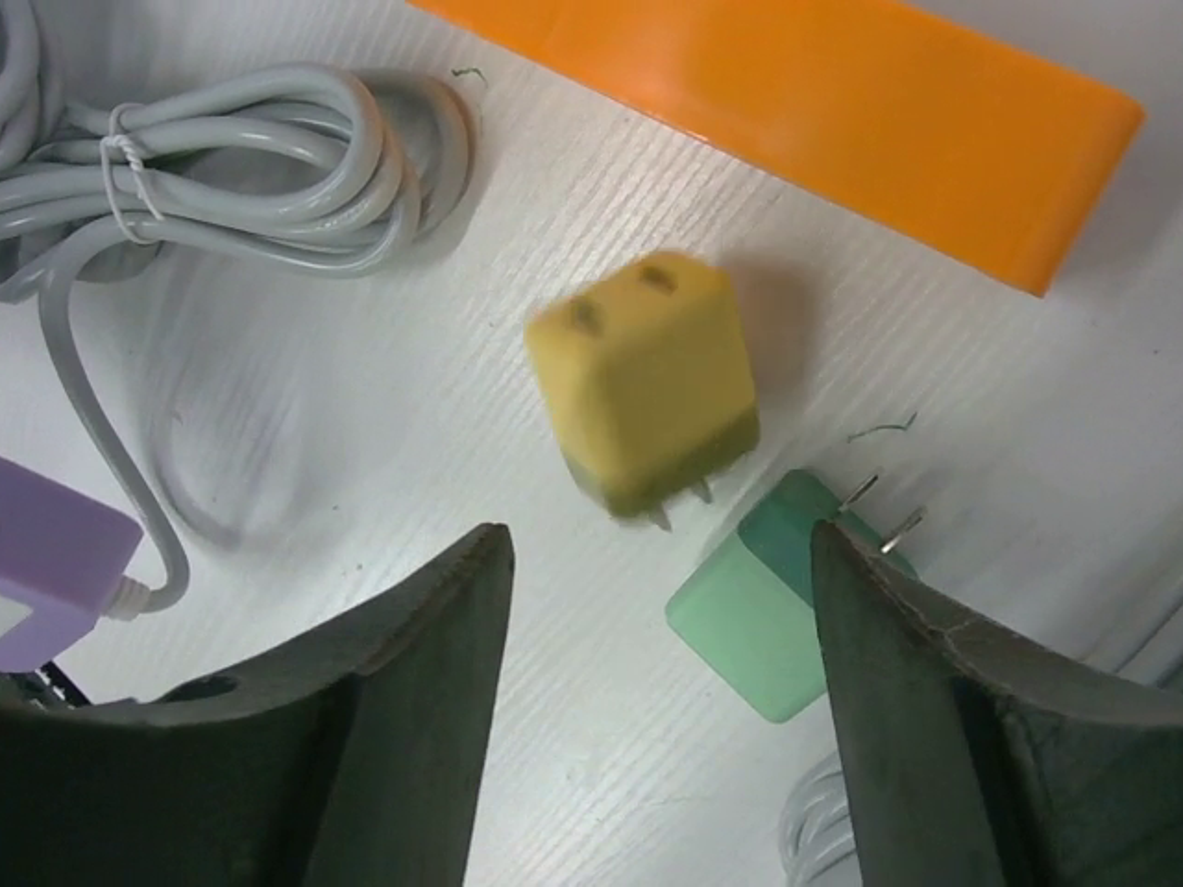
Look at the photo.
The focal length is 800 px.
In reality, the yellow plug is 1.6 inches wide.
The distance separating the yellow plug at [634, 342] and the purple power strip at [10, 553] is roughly 6.7 inches.
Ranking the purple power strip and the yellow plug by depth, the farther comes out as the purple power strip.
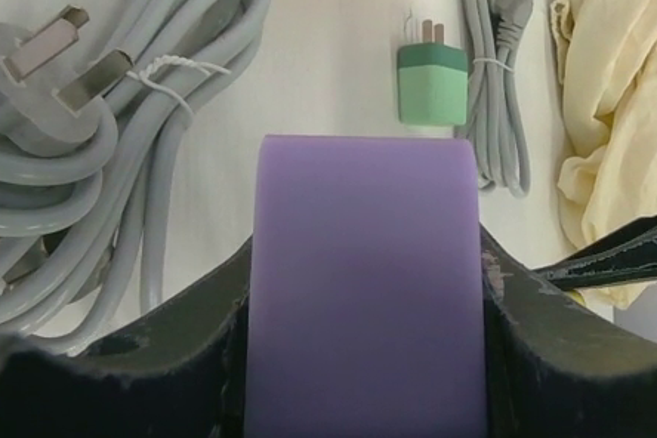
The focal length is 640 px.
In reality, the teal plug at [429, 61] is 1.6 inches wide.
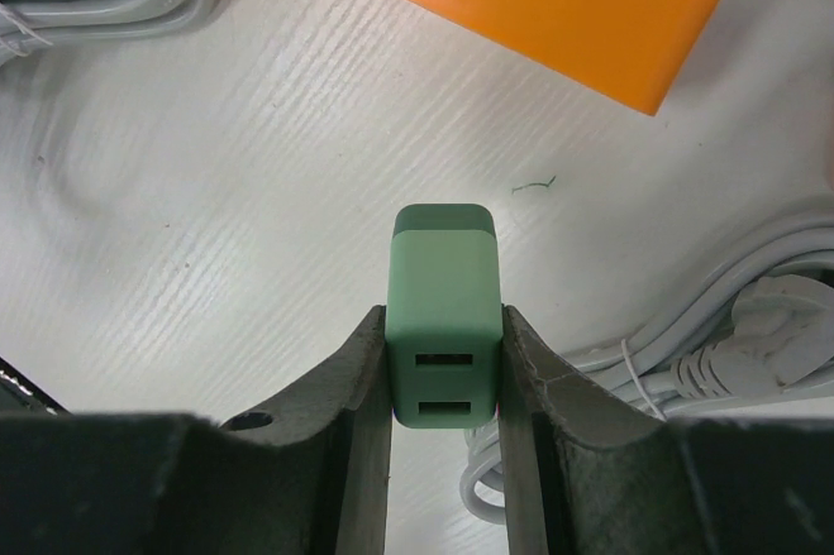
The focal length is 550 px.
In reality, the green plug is 1.0 inches wide.
